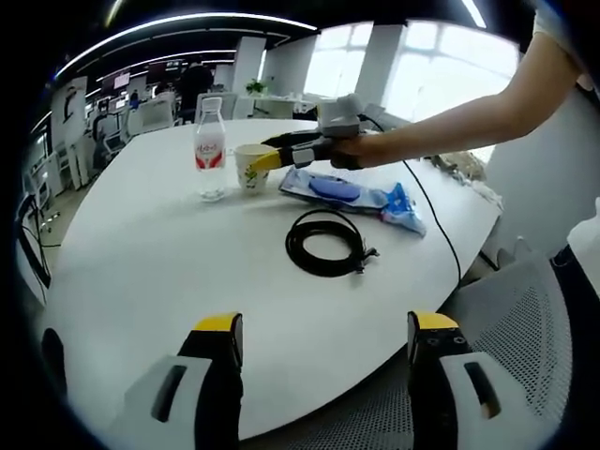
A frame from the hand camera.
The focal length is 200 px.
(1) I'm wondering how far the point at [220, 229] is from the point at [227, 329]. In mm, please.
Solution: Straight line: 212 millimetres.
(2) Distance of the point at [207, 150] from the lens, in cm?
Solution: Roughly 25.1 centimetres from the viewpoint.
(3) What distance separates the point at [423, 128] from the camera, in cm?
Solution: The depth is 24.7 centimetres.
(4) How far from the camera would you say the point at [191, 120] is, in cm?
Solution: About 176.5 centimetres from the camera.
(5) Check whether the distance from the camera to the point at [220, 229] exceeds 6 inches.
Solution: Yes.
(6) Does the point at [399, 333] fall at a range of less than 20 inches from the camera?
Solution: Yes.
